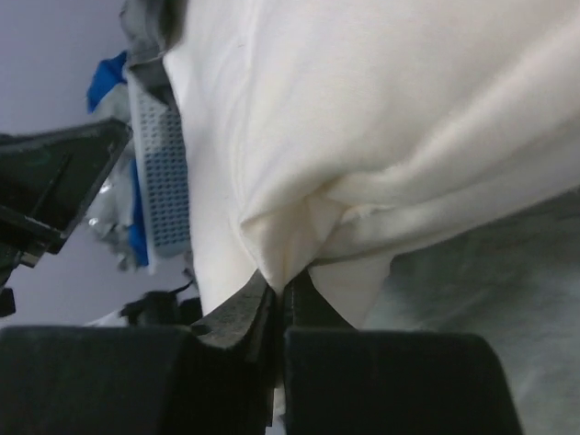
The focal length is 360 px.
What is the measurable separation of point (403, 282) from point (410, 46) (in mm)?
160

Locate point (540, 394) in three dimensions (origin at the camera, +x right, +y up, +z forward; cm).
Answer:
(11.4, -8.1, 16.1)

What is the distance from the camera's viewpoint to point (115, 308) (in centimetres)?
81.7

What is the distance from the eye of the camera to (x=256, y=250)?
121 millimetres

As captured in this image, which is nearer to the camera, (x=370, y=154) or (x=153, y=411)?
(x=153, y=411)

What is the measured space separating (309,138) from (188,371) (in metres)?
0.100

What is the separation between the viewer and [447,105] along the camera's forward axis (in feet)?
0.331

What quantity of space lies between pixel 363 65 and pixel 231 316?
88 millimetres

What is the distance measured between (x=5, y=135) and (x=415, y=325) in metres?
0.294

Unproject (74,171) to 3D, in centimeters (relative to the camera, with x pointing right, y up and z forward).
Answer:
(-14.1, 3.0, 23.9)

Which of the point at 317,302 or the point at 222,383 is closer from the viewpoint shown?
the point at 222,383

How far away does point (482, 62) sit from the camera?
0.095m

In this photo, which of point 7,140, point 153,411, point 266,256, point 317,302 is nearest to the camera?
point 153,411

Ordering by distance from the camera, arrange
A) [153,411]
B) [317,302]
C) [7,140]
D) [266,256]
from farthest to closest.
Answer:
[7,140], [266,256], [317,302], [153,411]

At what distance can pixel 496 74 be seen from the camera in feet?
0.305

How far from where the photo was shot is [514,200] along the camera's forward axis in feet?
0.363

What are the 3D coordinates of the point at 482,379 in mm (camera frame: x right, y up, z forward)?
(16, -14, 30)

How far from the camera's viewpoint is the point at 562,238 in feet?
0.472

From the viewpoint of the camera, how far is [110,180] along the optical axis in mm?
597

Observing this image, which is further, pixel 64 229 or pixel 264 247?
pixel 64 229

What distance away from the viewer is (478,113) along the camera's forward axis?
0.310ft

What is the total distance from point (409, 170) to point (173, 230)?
1.846 ft
